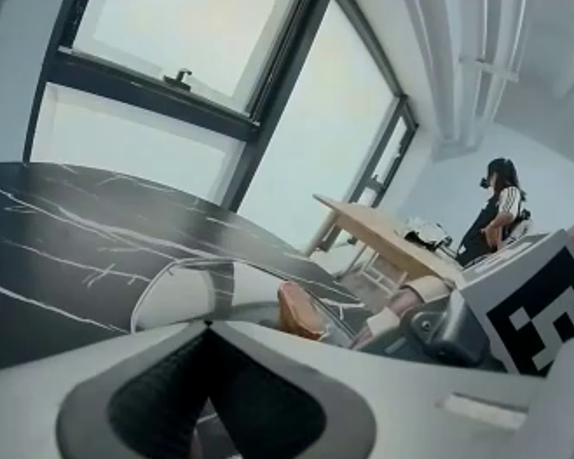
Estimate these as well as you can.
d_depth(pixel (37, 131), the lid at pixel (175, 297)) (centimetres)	21.9
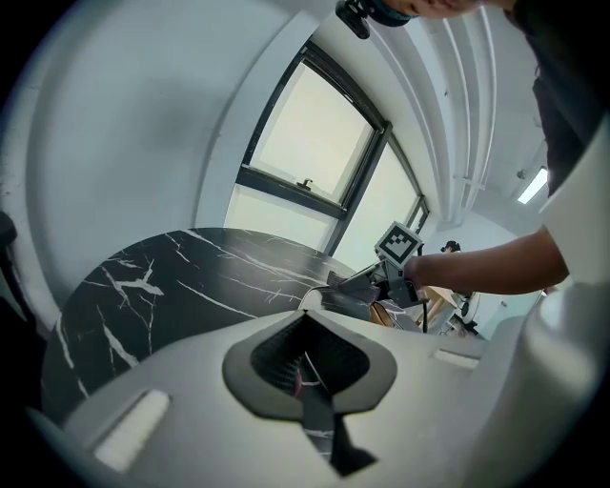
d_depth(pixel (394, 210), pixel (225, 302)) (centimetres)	154.1
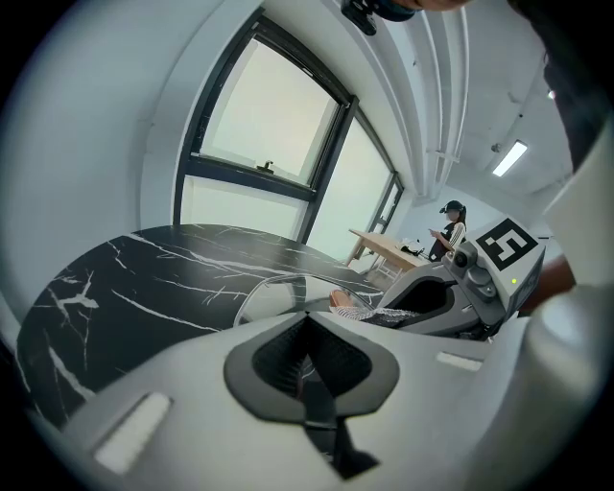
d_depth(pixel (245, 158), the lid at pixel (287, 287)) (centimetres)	41.7
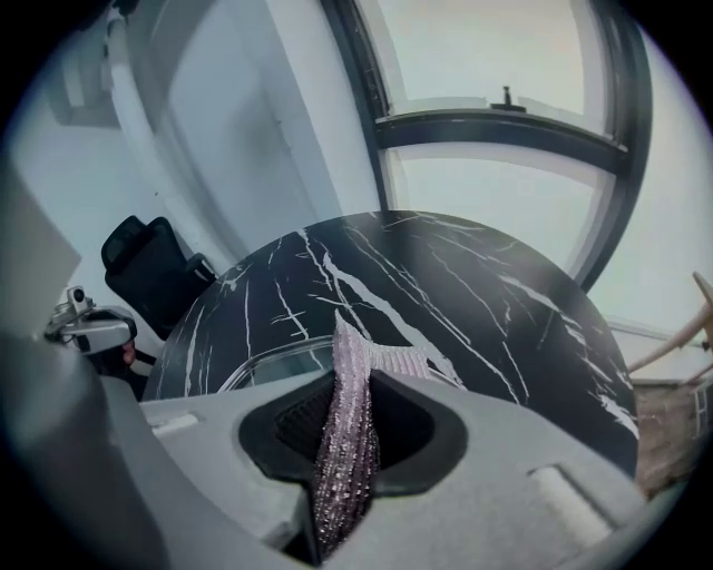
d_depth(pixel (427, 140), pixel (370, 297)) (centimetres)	21.2
